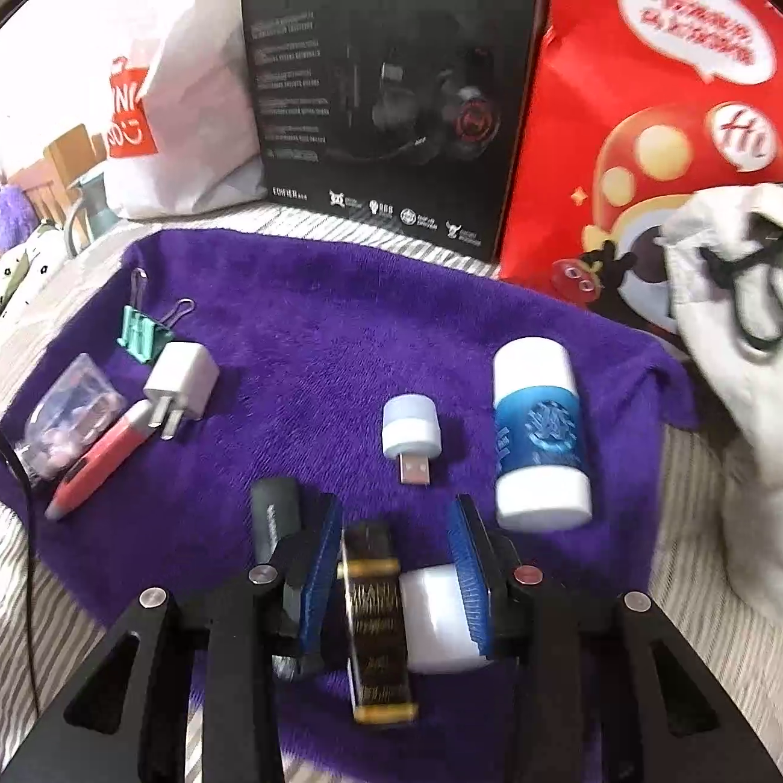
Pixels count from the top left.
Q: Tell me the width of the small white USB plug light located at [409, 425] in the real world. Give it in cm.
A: 2.3 cm.
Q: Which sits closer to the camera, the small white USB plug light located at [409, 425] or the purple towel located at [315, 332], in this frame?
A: The small white USB plug light.
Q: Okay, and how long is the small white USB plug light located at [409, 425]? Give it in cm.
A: 3.6 cm.
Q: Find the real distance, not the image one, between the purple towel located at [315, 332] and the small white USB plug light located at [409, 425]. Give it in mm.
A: 86 mm.
